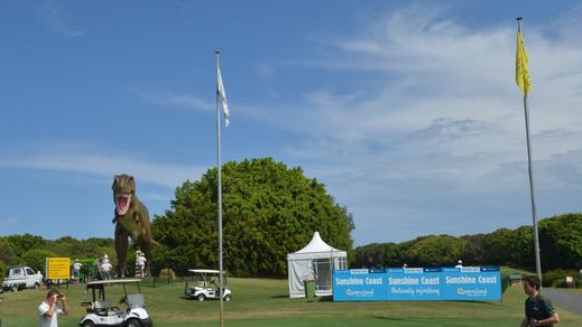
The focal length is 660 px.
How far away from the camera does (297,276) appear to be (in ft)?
129

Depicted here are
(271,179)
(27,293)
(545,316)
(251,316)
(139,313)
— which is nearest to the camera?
(545,316)

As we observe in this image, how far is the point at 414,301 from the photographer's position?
32969mm

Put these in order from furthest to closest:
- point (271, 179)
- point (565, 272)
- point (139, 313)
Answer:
point (271, 179), point (565, 272), point (139, 313)

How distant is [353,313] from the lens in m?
28.7

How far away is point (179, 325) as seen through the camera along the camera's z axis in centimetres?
2604

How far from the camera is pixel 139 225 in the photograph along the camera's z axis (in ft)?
112

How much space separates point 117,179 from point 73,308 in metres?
6.71

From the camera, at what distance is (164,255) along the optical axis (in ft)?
214

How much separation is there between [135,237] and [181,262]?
3097 cm

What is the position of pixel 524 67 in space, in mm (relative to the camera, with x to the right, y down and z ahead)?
(7900, -3243, 22469)

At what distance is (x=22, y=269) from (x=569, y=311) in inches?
1442

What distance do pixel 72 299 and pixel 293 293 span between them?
12.6 meters

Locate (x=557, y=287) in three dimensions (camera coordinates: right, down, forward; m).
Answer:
(22.90, 10.65, 56.58)

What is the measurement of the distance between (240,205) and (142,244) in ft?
107

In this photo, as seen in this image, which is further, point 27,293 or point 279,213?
point 279,213

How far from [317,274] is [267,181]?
116 feet

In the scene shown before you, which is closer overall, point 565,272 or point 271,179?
point 565,272

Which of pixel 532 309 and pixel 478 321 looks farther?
pixel 478 321

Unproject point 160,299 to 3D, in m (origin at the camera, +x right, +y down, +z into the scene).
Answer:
(-7.28, 7.62, 36.49)

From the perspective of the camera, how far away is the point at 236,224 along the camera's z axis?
66.1m

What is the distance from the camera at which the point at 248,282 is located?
175ft

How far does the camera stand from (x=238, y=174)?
74.5 m
